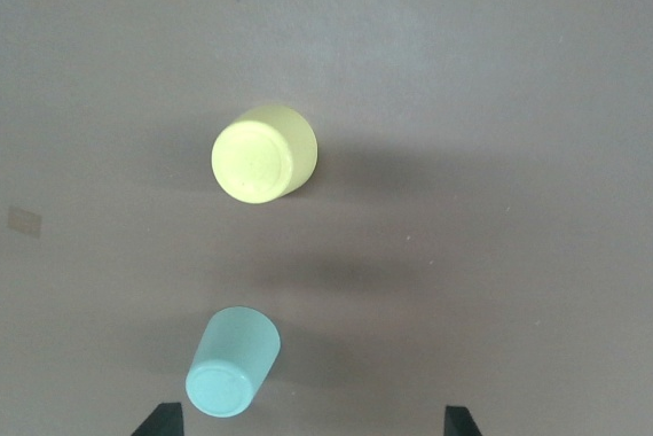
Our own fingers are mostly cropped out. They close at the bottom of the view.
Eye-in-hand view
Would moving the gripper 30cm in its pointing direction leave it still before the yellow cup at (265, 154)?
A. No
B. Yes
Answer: A
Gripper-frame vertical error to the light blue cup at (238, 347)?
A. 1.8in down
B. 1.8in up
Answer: A
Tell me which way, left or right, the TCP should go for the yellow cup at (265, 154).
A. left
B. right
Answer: A
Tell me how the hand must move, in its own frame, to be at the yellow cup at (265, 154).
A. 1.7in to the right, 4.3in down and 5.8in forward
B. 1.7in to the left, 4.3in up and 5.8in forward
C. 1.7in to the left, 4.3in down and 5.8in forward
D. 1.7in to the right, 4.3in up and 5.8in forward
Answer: B
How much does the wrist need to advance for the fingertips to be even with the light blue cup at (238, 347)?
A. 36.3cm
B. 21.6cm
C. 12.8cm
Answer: B
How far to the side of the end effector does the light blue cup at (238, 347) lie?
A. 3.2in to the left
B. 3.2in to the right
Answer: A
